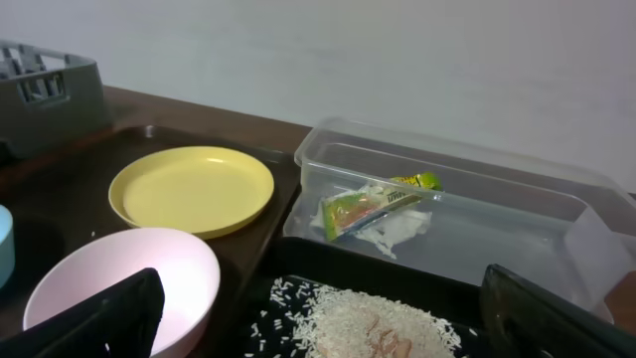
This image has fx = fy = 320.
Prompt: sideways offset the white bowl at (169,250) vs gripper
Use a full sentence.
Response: The left/right displacement of the white bowl at (169,250) relative to the tool tip is 12.3 centimetres left.

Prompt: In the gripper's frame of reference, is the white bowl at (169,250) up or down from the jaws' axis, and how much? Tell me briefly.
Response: It's 9.6 centimetres down.

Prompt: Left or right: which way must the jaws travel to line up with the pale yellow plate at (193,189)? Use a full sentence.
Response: Compared with the jaws, the pale yellow plate at (193,189) is off to the left.

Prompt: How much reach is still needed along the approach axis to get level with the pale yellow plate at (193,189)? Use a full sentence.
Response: Along the tool axis, the pale yellow plate at (193,189) sits beyond the tool tip by 28.6 centimetres.

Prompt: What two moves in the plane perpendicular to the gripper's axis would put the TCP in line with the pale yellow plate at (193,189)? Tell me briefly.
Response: You'd move 15.4 centimetres left and 10.9 centimetres down.

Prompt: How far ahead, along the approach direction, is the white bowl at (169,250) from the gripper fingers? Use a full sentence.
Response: To be level with the white bowl at (169,250), the gripper must still advance 14.8 centimetres.

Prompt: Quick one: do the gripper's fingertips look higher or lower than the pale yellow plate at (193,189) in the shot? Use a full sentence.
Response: The gripper's fingertips are lower in the shot.

